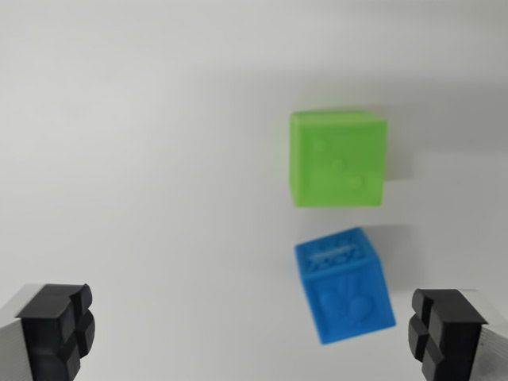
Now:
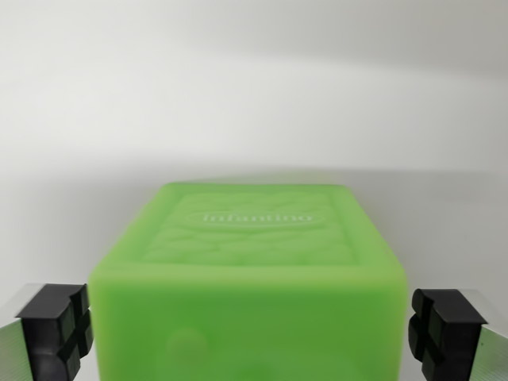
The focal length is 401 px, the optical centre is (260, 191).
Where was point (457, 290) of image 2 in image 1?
on the gripper
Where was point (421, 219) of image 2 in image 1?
[395, 125]
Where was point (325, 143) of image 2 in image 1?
[355, 94]
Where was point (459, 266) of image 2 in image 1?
[412, 145]
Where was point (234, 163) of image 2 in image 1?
[318, 104]
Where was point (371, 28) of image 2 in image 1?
[372, 49]
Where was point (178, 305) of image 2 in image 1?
[320, 131]
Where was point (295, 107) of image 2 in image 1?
[343, 80]
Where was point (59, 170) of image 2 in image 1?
[249, 109]
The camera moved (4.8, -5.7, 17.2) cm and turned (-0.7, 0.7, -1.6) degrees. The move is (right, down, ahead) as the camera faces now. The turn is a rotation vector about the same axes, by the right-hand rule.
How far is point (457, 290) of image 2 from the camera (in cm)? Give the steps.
In image 1: it moves with the camera, so can't triangulate
Estimated depth ~ 10.3 cm
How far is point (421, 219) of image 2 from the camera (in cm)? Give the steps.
In image 1: (395, 125)
Lens distortion: small
Without the rotation = (395, 125) rotated by (0.7, -0.7, 1.6) degrees = (392, 124)
Parallax in y = 124 - 219 = -95 px
Pixels from centre = 124 - 191 = -67 px
Depth = (focal length * move down - pixels from centre * move ahead) / parallax = (401 * (-5.7) - (-67) * 17.2) / (-95) = (-2285.7 - (-1152.4)) / (-95) = -1133.3 / (-95) = 11.9 cm
